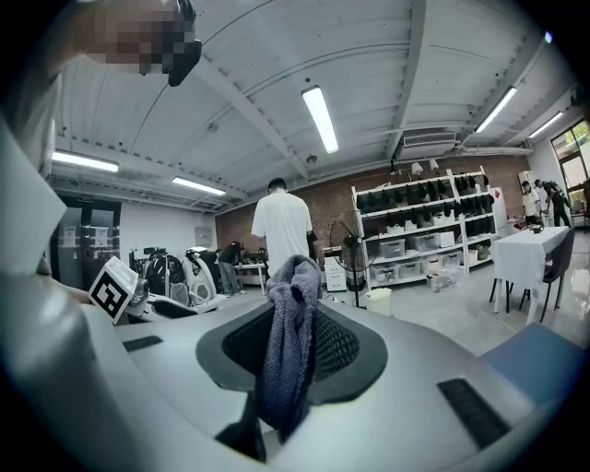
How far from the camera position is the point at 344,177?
3.136 metres

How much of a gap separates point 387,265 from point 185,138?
12.983 feet

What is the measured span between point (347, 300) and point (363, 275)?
2.217 feet

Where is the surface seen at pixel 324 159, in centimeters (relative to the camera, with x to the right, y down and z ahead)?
(66.1, -165.9, 298.8)

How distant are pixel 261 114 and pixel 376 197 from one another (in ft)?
7.539

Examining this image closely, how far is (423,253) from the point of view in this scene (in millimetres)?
1946

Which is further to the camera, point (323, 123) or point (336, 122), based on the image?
point (336, 122)

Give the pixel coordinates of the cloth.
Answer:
(286, 369)

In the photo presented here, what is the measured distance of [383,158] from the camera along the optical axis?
2814 millimetres

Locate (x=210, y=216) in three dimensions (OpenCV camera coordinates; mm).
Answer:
(-3130, -567, 4625)

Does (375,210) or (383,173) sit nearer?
(375,210)

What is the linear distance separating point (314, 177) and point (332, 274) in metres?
2.310

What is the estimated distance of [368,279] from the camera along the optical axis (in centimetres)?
228.4

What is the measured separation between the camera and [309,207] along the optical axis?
11.315 feet

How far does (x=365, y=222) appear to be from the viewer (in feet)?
9.054

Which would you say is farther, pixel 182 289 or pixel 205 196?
pixel 205 196

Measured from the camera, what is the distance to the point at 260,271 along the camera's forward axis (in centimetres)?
318.3

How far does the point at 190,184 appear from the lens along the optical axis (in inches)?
89.68
